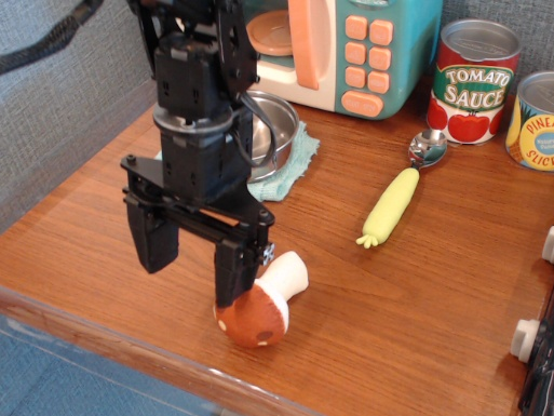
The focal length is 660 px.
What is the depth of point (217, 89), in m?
0.327
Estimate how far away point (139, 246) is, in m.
0.392
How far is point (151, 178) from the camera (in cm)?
36.6
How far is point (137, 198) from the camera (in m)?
0.375
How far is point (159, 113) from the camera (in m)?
0.330
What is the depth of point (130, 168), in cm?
37.4
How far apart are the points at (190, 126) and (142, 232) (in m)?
0.089
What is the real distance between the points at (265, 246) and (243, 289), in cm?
4.6
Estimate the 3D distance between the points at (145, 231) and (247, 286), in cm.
6.8
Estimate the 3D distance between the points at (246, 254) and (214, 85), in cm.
9.1
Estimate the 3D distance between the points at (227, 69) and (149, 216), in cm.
10.9
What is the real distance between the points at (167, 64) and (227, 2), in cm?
4.4
